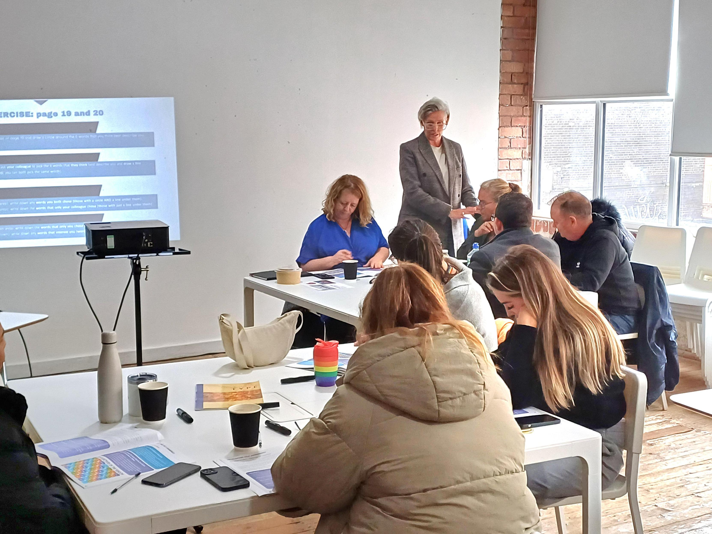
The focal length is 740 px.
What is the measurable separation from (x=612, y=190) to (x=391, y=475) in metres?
5.18

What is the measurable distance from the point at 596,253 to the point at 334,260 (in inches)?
60.3

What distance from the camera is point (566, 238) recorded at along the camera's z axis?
437 centimetres

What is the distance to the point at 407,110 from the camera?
6.09 metres

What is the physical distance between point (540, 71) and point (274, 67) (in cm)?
252

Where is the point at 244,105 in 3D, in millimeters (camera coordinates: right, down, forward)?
(-833, -1209, 5516)

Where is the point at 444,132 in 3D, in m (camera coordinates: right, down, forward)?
(0.75, -1.14, 6.25)

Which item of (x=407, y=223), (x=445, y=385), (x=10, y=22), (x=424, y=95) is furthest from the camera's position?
(x=424, y=95)

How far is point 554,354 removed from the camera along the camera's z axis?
2172 mm

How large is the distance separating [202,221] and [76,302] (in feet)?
3.50

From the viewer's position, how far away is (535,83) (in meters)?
6.68

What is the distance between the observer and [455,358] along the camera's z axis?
5.12 ft

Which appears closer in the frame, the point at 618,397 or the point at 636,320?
the point at 618,397

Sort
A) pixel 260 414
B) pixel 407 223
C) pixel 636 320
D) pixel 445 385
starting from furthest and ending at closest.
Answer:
pixel 636 320, pixel 407 223, pixel 260 414, pixel 445 385

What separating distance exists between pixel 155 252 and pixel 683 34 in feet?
13.4

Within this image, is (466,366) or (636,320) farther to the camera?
(636,320)

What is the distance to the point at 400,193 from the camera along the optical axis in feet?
20.2

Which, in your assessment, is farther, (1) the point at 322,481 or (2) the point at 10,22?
(2) the point at 10,22

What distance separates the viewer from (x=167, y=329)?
5.47 meters

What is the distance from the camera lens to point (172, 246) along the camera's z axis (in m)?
5.46

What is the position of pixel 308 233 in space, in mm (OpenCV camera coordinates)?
(-296, -212, 4621)

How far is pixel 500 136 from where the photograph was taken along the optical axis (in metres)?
6.59

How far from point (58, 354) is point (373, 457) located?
4.21 metres
